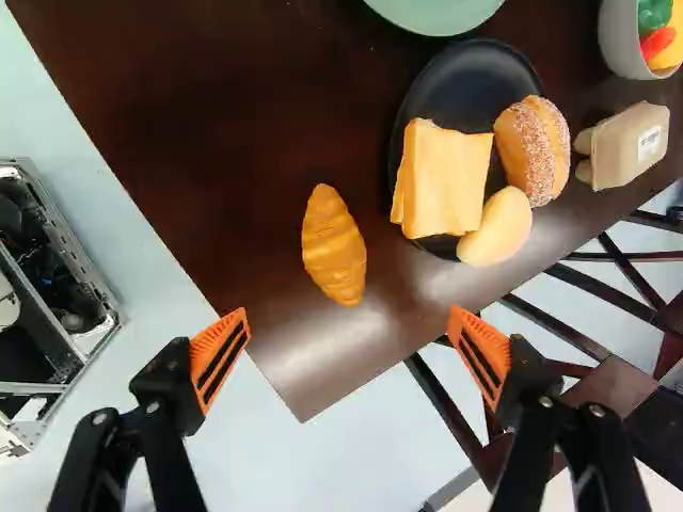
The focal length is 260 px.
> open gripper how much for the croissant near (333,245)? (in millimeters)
67mm.
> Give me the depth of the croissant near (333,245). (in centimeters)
25.4cm.
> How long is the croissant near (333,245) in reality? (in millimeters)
121mm.
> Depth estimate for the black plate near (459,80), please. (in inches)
11.1in.
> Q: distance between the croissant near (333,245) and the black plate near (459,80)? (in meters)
0.236m.
